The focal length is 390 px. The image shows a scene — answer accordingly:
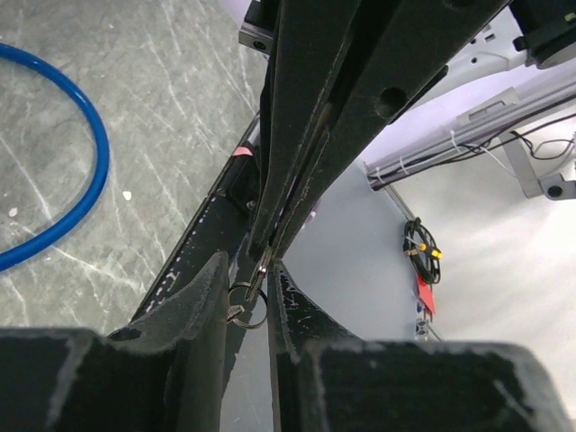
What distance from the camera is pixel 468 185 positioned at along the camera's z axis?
3.397ft

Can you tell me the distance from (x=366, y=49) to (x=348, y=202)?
650 millimetres

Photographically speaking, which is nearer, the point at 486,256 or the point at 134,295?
the point at 134,295

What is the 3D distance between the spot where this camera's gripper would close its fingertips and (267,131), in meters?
0.053

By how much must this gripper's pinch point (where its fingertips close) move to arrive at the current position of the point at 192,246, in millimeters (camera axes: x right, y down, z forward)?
(-93, 15, 279)

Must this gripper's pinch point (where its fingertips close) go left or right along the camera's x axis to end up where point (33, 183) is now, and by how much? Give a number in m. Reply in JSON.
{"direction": "left", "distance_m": 0.205}

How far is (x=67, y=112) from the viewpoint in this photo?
367 mm

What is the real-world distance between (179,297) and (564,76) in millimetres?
797

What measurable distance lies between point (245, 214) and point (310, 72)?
0.403 m

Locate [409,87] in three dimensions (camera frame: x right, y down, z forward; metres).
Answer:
(0.034, -0.036, 0.110)

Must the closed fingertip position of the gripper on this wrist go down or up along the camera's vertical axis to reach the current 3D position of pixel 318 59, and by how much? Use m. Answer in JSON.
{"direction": "up", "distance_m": 0.062}

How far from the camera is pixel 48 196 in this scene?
326 millimetres

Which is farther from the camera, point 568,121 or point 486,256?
point 486,256

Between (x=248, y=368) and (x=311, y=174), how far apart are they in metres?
0.353

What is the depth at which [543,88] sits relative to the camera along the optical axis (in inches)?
27.26

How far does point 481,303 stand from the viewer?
1.381m

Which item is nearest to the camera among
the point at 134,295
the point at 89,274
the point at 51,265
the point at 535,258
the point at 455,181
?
the point at 51,265

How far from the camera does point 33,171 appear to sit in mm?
325

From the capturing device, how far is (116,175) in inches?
15.21

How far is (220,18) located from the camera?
2.083 ft

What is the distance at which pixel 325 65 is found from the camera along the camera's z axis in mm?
110

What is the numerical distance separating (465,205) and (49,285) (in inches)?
40.64

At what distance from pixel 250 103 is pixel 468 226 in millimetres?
797

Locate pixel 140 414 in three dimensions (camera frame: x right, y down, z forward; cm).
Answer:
(-1.9, 2.5, 4.8)

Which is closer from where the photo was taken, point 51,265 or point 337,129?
point 337,129

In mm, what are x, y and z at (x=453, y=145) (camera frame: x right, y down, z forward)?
(314, -135, 759)

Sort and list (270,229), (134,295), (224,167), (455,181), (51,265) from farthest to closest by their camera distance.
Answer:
(455,181)
(224,167)
(134,295)
(51,265)
(270,229)
